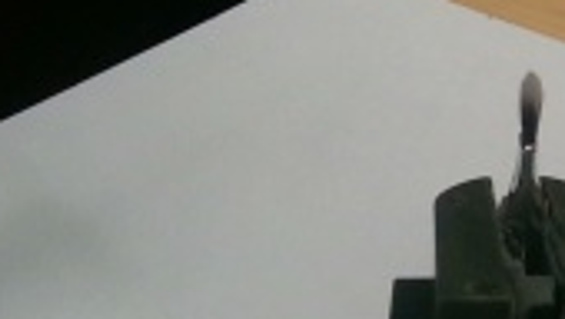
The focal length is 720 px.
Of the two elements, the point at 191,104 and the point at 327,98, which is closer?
the point at 327,98

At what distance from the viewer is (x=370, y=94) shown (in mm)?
476

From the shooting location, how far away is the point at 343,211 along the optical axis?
39.5 cm

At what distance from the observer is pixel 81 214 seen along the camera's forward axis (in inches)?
18.03

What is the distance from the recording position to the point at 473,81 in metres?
0.459

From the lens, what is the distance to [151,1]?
1216mm

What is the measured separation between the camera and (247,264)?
0.384 metres

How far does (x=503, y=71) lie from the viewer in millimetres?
460

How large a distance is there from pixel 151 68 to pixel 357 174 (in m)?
0.225

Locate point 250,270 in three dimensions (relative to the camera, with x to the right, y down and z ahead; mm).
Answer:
(-14, 57, 379)

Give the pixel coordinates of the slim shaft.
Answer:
[530, 127]

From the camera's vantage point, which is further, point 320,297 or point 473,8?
point 473,8

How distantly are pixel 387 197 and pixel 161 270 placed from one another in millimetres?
125

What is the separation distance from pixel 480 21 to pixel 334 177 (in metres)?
0.185

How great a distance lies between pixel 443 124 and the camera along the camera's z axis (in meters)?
0.431

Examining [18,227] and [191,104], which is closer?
[18,227]

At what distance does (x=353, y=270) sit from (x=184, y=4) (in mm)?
959

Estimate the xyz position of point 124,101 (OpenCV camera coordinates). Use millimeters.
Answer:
(-106, -40, 549)
